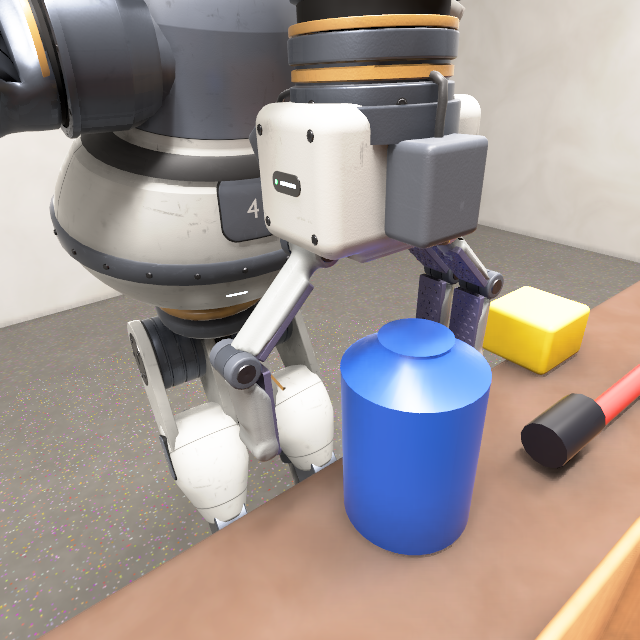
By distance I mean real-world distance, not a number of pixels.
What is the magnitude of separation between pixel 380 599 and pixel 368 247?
162 mm

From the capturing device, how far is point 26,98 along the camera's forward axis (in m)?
0.316

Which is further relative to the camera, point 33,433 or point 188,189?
point 33,433

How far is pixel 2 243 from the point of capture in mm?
2105

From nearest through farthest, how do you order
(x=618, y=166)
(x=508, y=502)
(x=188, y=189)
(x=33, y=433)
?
(x=508, y=502), (x=188, y=189), (x=33, y=433), (x=618, y=166)

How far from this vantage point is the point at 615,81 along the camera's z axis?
95.83 inches

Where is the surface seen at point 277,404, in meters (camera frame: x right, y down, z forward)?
(-0.063, 0.125, 0.668)

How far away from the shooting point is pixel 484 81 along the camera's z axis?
9.922ft

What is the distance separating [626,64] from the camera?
7.783 ft

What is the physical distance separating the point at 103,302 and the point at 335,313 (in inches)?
49.97

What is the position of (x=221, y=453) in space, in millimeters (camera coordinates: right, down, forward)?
(-130, 176, 596)

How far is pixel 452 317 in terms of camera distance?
263 millimetres

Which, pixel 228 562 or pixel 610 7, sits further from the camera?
pixel 610 7

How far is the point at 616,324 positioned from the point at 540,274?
2.321 metres

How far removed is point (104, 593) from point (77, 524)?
0.240 m

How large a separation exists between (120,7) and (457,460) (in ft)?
1.218

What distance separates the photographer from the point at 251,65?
37.8 centimetres

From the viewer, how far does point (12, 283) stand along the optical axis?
2.187 m

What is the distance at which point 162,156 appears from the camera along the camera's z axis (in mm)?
396

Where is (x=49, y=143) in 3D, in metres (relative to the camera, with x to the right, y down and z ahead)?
(-1.244, -0.812, 2.075)

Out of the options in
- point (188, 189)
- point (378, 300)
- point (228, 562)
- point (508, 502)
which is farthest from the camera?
point (378, 300)

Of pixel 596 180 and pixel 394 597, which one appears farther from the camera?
pixel 596 180
